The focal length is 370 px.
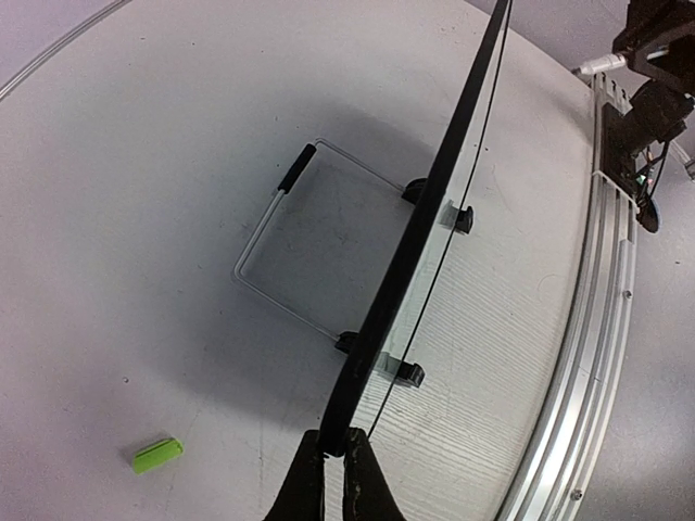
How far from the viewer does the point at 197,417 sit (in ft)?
0.799

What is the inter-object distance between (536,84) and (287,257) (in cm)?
49.2

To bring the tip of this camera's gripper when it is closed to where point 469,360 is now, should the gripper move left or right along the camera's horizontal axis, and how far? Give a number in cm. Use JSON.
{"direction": "right", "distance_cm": 11.5}

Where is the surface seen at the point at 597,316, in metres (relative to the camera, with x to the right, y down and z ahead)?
(0.291, 0.070, 0.341)

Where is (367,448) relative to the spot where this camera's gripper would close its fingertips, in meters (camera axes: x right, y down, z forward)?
(0.007, -0.005, -0.013)

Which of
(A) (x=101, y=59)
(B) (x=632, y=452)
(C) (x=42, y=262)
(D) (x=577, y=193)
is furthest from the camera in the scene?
(D) (x=577, y=193)

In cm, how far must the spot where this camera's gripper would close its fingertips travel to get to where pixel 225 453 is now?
19.3

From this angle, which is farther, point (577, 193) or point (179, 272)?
point (577, 193)

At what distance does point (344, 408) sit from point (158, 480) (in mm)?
244

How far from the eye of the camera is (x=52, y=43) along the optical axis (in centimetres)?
34.6

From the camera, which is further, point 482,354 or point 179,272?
point 482,354

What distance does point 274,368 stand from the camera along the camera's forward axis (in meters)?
0.270

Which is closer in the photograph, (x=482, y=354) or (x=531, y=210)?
(x=482, y=354)

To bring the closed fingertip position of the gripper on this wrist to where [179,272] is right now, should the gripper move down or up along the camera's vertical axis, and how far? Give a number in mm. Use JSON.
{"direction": "up", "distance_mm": 36}

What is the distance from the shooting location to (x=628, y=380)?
32.2 cm

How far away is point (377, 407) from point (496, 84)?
45.7 cm

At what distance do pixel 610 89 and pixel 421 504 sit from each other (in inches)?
30.21

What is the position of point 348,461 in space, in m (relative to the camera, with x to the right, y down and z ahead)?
(0.002, 0.047, 0.075)

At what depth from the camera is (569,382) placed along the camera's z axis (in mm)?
306

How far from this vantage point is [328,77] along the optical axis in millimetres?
392

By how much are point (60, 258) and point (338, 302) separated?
0.249m

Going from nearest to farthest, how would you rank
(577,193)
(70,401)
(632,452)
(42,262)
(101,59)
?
(70,401), (42,262), (632,452), (101,59), (577,193)

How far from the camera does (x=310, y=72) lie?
0.390m

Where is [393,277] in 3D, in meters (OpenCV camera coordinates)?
(0.012, 0.005, 0.079)

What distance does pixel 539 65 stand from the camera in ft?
1.701

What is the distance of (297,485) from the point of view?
0.066 m

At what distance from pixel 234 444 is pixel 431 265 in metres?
0.224
